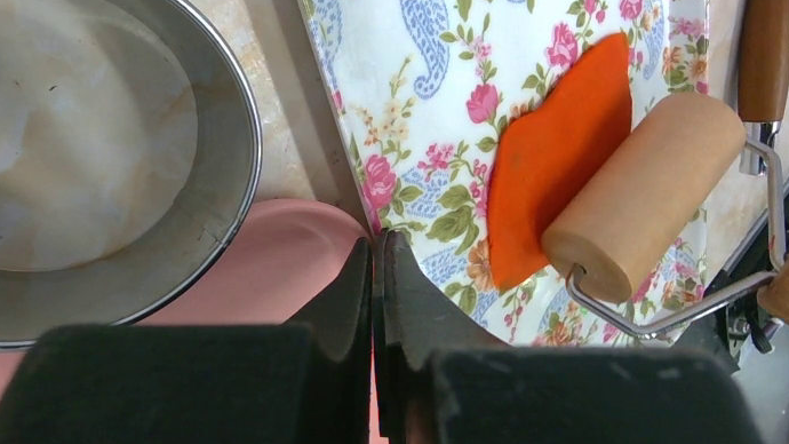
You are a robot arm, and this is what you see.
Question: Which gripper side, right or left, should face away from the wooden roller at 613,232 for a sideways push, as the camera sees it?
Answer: Left

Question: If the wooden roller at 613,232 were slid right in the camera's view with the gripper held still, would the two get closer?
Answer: No

